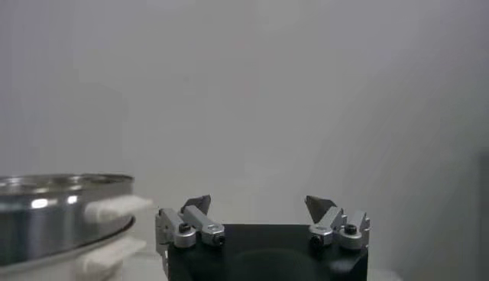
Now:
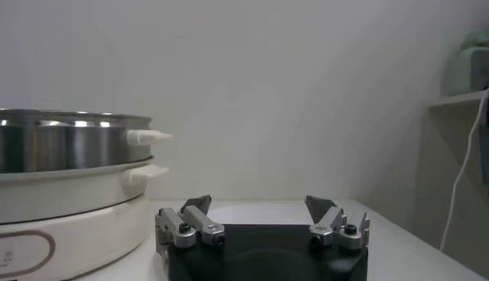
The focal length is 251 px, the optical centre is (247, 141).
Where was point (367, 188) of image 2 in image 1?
[409, 255]
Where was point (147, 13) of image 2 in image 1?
[154, 54]
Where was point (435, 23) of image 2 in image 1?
out of view
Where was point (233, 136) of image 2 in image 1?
[242, 186]
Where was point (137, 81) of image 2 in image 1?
[142, 124]
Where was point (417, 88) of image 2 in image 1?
[472, 129]
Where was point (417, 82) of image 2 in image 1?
[471, 121]
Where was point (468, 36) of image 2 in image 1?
out of view
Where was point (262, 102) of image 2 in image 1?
[275, 147]
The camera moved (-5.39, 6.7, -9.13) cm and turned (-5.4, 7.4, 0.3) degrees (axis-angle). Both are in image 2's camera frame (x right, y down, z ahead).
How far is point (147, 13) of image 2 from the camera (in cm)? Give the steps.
Match in image 1: (154, 54)
Lens distortion: small
Corrected for the turn = (154, 54) rotated by (5.4, -7.4, -0.3) degrees = (110, 21)
Parallax in x = 110 - 147 = -37 px
Pixels from centre = 110 - 247 = -137 px
Depth = (focal length * move right - pixels from centre * move ahead) / parallax = (251 * (-5.39) - (-137) * (-9.13)) / (-37) = (-1352.89 - 1250.81) / (-37) = -2603.7 / (-37) = 70.4 cm
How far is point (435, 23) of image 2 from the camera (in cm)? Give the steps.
Match in image 1: out of view, so can't triangulate
Estimated depth: about 70.8 cm
